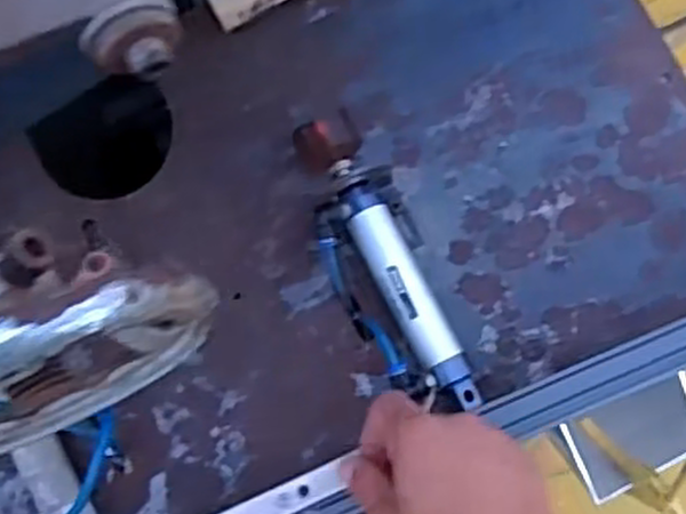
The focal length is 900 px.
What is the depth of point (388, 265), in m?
0.585
